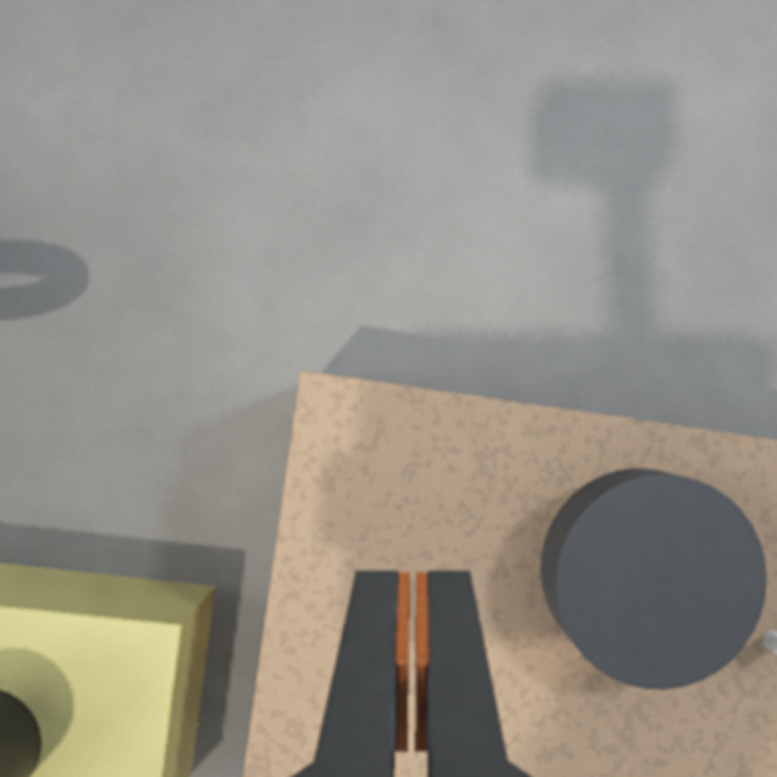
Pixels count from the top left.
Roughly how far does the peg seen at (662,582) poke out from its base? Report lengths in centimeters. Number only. 2
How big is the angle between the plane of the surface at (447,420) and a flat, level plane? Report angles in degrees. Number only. 0
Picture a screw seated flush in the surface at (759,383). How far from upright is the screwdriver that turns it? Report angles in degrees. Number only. 0
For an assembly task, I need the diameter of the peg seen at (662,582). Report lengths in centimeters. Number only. 5
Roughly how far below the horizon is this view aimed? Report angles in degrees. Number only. 89
